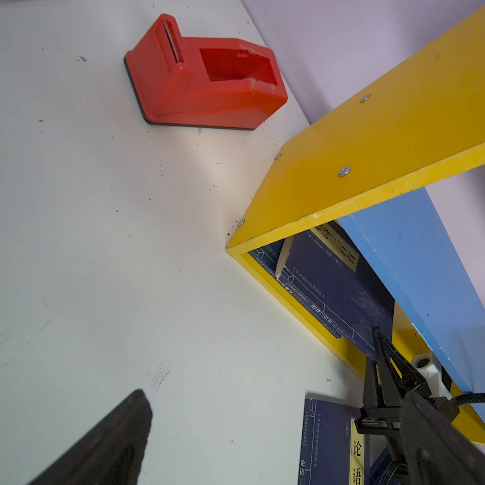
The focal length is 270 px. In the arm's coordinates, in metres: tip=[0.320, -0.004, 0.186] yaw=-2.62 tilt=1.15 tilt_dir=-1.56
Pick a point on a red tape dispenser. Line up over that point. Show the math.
Red tape dispenser: at (201, 81)
Spot straight below the gripper: (106, 395)
Offset right in the picture ≈ -0.006 m (measured parallel to the ground, though from here the point appears right of the landing spot)
Offset up in the picture ≈ 0.239 m
Picture right, in the arm's axes = (cos(yaw), sin(yaw)) = (cos(-2.62), sin(-2.62)) = (-0.867, -0.498)
Picture up, in the arm's axes = (-sin(yaw), cos(yaw)) = (0.498, -0.867)
Move = offset right · picture right + offset up · picture up = -0.006 · (-0.867, -0.498) + 0.239 · (0.498, -0.867) = (0.124, -0.204) m
Goal = tip + move = (0.320, -0.004) + (0.124, -0.204) = (0.444, -0.208) m
Distance to move = √(0.124² + (-0.204)²) = 0.239 m
Already lined up (within 0.02 m)? 0.239 ≥ 0.02, so no
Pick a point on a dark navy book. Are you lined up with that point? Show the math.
Dark navy book: at (333, 448)
Spot straight below the gripper: (106, 395)
Offset right in the picture ≈ 0.274 m
Offset up in the picture ≈ -0.059 m
Picture right, in the arm's axes = (cos(yaw), sin(yaw)) = (cos(-2.62), sin(-2.62)) = (-0.867, -0.498)
Picture up, in the arm's axes = (-sin(yaw), cos(yaw)) = (0.498, -0.867)
Move = offset right · picture right + offset up · picture up = 0.274 · (-0.867, -0.498) + (-0.059) · (0.498, -0.867) = (-0.267, -0.085) m
Goal = tip + move = (0.320, -0.004) + (-0.267, -0.085) = (0.053, -0.089) m
Distance to move = √((-0.267)² + (-0.085)²) = 0.280 m
Lined up (within 0.02 m)? 0.280 ≥ 0.02, so no
